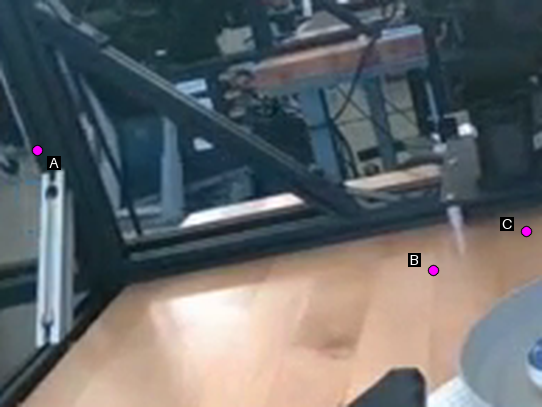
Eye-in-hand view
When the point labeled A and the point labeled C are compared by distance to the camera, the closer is the point labeled C.
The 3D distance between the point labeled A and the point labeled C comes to 408 millimetres.
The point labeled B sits 660 millimetres from the camera.
